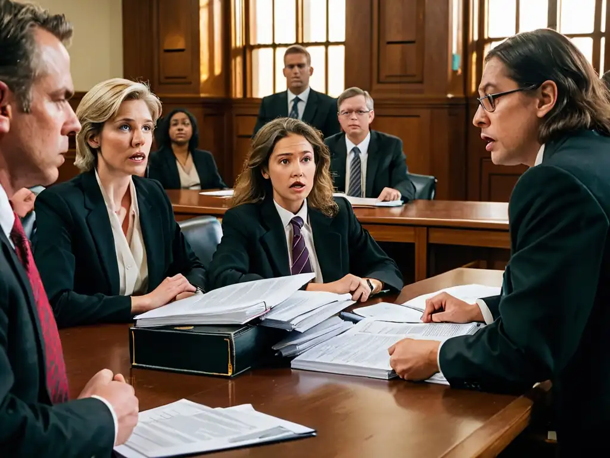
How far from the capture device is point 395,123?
7602 millimetres

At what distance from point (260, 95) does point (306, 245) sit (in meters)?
5.85

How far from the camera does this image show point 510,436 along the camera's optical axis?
147cm

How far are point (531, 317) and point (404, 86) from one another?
620 centimetres

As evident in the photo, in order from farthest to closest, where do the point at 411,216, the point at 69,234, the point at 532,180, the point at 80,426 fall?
the point at 411,216
the point at 69,234
the point at 532,180
the point at 80,426

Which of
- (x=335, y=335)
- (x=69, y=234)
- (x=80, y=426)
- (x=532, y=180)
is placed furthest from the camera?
(x=69, y=234)

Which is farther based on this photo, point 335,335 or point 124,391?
point 335,335

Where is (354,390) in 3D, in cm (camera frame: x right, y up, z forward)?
(10, -33, 166)

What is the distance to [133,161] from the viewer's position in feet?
8.66

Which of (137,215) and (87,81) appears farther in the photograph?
(87,81)

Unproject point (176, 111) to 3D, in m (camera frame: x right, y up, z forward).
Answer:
(-1.11, 1.01, 6.88)

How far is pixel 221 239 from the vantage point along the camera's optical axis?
112 inches

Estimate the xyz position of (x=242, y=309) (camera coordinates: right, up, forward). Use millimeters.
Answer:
(-140, -180, 1777)

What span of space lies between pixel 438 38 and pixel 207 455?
651 cm

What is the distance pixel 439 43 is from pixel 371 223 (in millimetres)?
3410

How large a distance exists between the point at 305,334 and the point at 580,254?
0.69 metres

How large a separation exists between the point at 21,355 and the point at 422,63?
673 centimetres

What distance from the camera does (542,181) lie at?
1.59 m

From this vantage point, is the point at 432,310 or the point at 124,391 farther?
the point at 432,310

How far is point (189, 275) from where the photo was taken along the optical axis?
108 inches

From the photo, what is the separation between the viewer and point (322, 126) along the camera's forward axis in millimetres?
7164

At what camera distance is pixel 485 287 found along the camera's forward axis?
259cm

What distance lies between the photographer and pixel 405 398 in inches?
63.7
